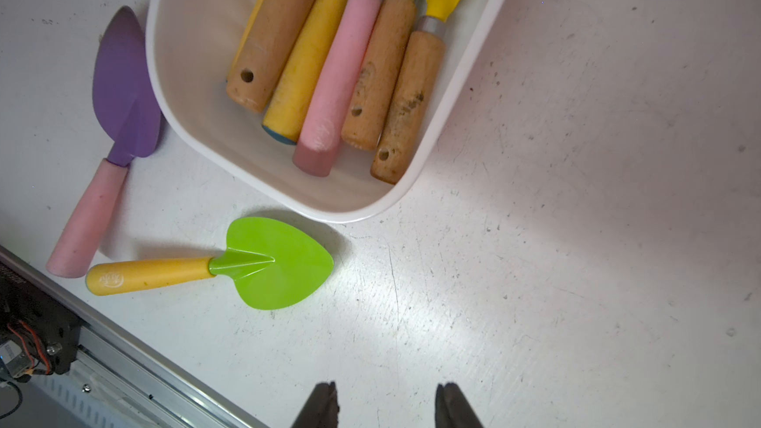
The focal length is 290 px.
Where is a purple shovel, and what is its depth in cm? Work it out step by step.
Location: (125, 104)
Edge pixels: (84, 275), (143, 34)
Size in the image = sqrt((143 - 84)^2 + (275 - 34)^2) = 248 px
Physical size: about 19.8 cm
Depth = focal length * physical size / size in the image = 290 * 19.8 / 248 = 23.2 cm
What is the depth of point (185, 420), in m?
0.298
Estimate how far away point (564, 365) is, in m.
0.201
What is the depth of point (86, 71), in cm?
25.1
